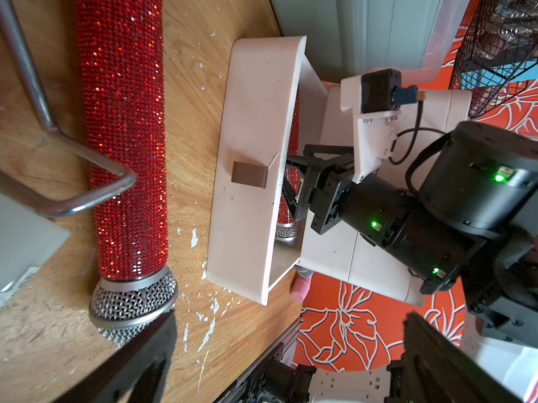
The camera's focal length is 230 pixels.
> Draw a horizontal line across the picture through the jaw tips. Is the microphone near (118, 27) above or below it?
The microphone near (118, 27) appears above the jaw tips in the picture.
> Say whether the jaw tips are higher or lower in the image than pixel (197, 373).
In the image, the jaw tips appear higher than pixel (197, 373).
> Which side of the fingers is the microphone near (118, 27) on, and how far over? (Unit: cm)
About 8.8 centimeters to the left, I think.
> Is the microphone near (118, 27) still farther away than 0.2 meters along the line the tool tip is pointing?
nope
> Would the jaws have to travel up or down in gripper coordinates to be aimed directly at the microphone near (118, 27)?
Move the gripper up.
